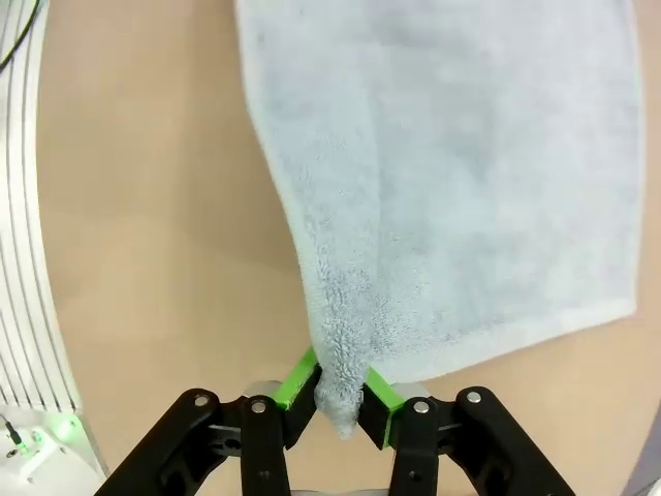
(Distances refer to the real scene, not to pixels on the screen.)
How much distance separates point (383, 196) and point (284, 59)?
0.10 m

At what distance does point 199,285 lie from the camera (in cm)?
22.6

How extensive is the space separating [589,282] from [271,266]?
231 millimetres

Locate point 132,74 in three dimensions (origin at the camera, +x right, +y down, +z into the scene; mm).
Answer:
(-129, -116, 197)

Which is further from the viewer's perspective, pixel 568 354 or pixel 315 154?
pixel 568 354

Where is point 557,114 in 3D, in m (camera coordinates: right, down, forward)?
(0.151, -0.095, 0.207)

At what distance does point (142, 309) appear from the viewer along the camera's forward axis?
226mm

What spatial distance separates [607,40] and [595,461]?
1.356 feet

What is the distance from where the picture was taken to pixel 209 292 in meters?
0.23

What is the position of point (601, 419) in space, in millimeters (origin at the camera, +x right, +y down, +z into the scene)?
(270, 164, 280)

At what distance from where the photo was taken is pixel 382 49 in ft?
0.63

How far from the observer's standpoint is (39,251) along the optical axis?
1.118 ft

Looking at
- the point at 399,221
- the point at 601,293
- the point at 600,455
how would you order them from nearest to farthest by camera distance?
the point at 399,221 < the point at 601,293 < the point at 600,455

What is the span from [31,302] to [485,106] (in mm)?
507

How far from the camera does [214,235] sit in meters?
0.22

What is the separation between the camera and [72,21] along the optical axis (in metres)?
0.18

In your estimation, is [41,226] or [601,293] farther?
[601,293]

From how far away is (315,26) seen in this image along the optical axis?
0.18m

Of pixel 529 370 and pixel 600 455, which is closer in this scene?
pixel 529 370

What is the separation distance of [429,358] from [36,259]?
429mm

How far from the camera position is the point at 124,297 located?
223 mm

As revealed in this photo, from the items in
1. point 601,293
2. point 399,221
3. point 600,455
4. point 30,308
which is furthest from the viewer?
point 30,308

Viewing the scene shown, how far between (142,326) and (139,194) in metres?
0.09
